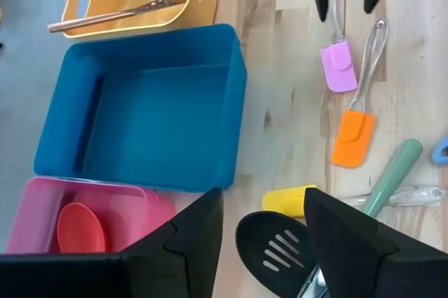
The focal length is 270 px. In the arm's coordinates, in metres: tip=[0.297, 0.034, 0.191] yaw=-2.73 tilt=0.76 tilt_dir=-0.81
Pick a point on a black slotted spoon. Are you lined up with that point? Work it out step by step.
Black slotted spoon: pixel (275, 248)
Spot straight below the gripper: (306, 231)
Offset right in the image ≈ -0.030 m
Offset up in the image ≈ -0.016 m
Image right, in the arm's axes = (cos(yaw), sin(yaw)) = (cos(-2.73), sin(-2.73)) = (-0.916, -0.400)
Image up, in the arm's axes = (-sin(yaw), cos(yaw)) = (0.400, -0.916)
Move = offset right × image right + offset up × image up = -0.030 × (-0.916, -0.400) + (-0.016) × (0.400, -0.916) = (0.021, 0.027) m
Target = tip + move = (0.297, 0.034) + (0.021, 0.027) = (0.318, 0.061) m
Length of the move = √(0.021² + 0.027²) = 0.034 m
Lined up (within 0.02 m)? 0.034 ≥ 0.02, so no
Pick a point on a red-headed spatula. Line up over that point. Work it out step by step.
Red-headed spatula: pixel (81, 228)
Spot straight below the gripper: (306, 231)
Offset right in the image ≈ -0.283 m
Offset up in the image ≈ 0.008 m
Image right, in the arm's axes = (cos(yaw), sin(yaw)) = (cos(-2.73), sin(-2.73)) = (-0.916, -0.400)
Image up, in the arm's axes = (-sin(yaw), cos(yaw)) = (0.400, -0.916)
Move = offset right × image right + offset up × image up = -0.283 × (-0.916, -0.400) + 0.008 × (0.400, -0.916) = (0.262, 0.106) m
Target = tip + move = (0.297, 0.034) + (0.262, 0.106) = (0.559, 0.140) m
Length of the move = √(0.262² + 0.106²) = 0.283 m
Lined up to begin with (within 0.02 m)? 0.283 ≥ 0.02, so no
